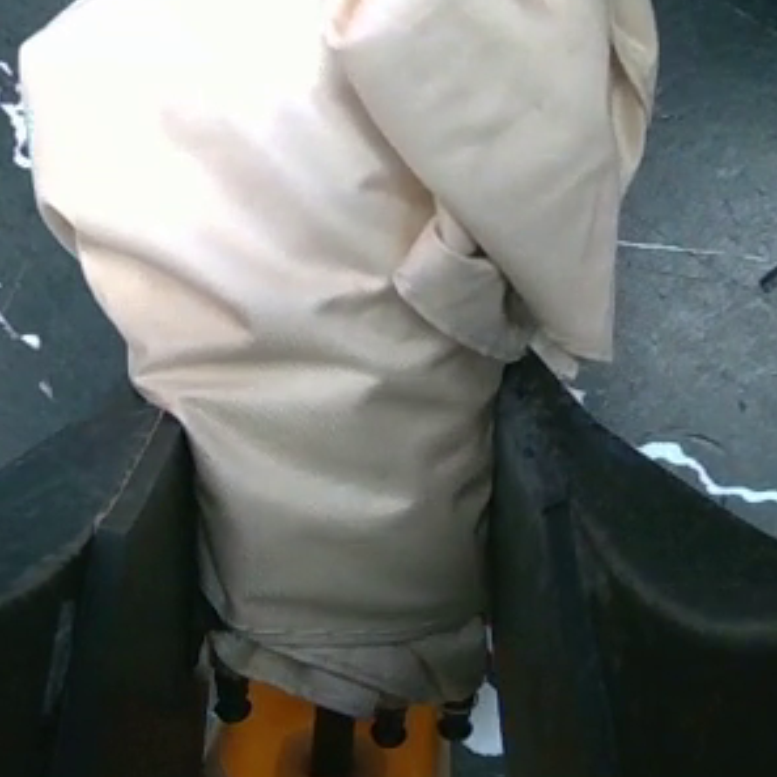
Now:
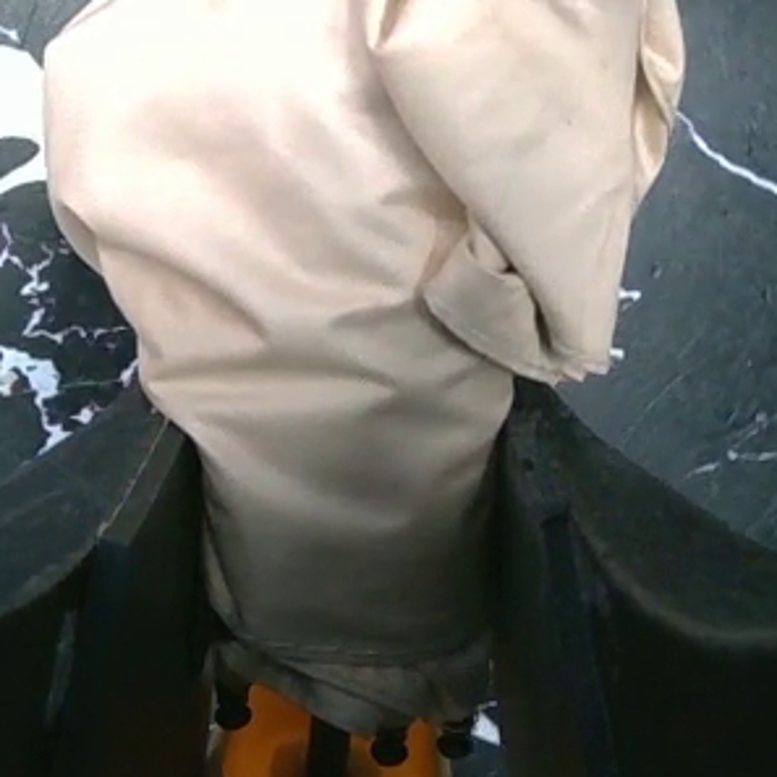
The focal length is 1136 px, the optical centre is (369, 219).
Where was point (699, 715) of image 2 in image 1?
on the gripper
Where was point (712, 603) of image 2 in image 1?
on the gripper
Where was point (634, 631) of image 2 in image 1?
on the gripper
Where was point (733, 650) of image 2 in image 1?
on the gripper
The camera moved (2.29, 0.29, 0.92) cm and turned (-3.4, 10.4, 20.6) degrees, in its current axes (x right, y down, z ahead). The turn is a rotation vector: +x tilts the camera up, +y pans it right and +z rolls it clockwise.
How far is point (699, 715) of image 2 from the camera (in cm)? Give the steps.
In image 1: it moves with the camera, so can't triangulate
Depth by eye ≈ 5.0 cm
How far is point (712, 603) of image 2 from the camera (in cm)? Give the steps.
In image 1: it moves with the camera, so can't triangulate
Depth by eye ≈ 6.6 cm
